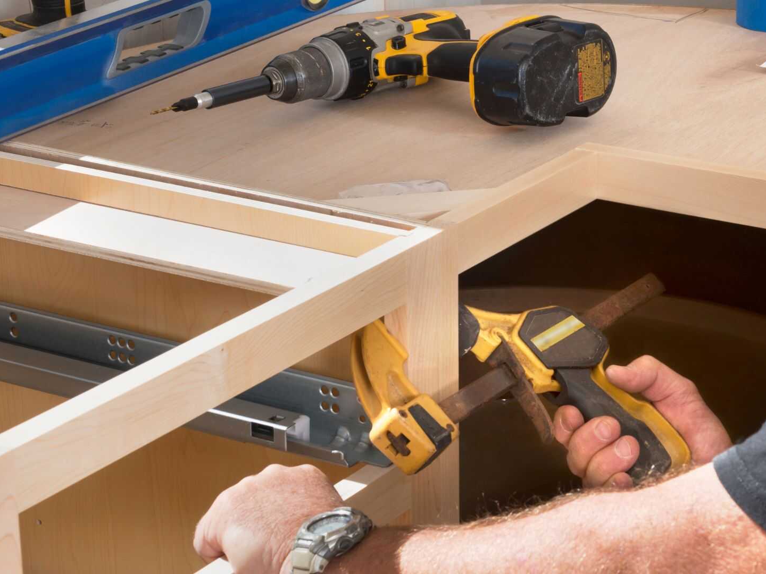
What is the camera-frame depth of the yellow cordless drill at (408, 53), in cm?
220.6
